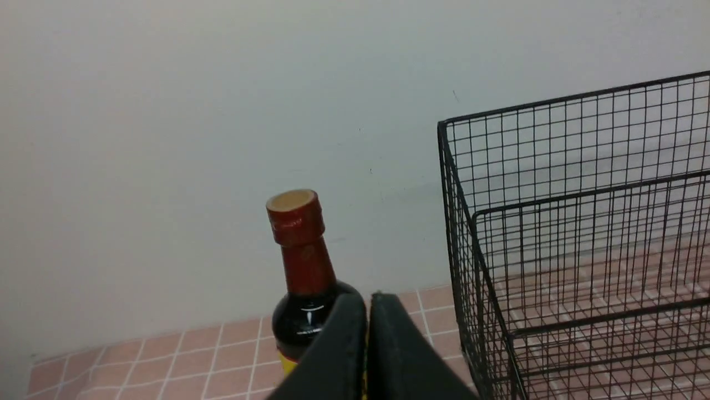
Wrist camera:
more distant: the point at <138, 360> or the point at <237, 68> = point at <138, 360>
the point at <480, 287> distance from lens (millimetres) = 356
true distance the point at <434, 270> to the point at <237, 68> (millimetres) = 322
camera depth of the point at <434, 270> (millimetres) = 608
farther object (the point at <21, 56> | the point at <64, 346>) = point at <64, 346>
